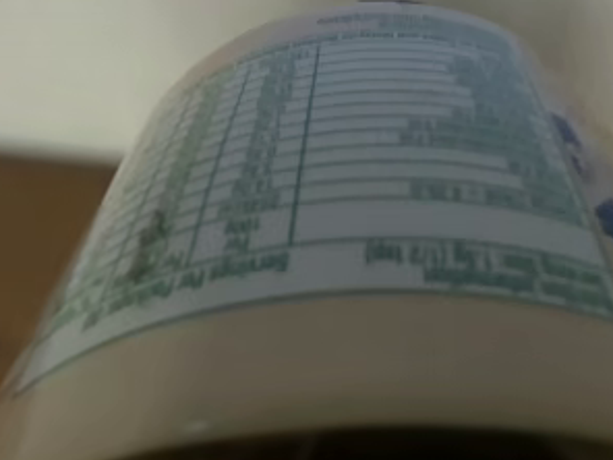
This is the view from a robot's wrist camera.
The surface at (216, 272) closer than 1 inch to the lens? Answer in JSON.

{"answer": false}

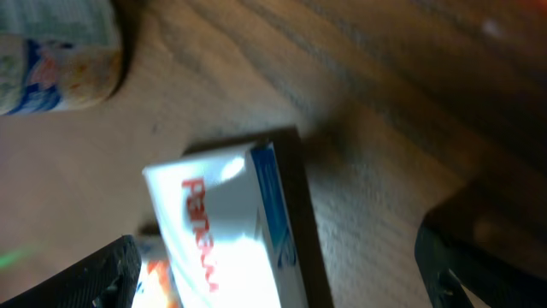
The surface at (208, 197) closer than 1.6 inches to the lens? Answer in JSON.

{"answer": false}

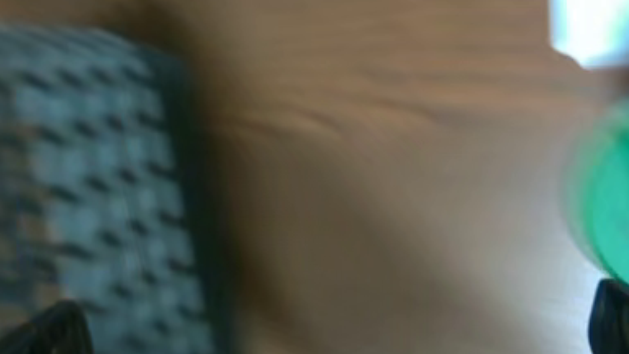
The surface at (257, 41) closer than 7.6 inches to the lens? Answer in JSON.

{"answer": false}

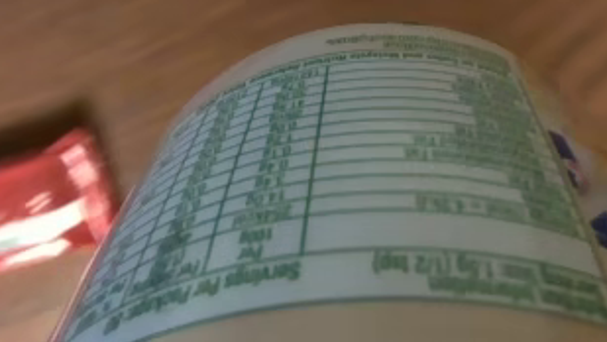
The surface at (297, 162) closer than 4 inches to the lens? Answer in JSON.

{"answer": true}

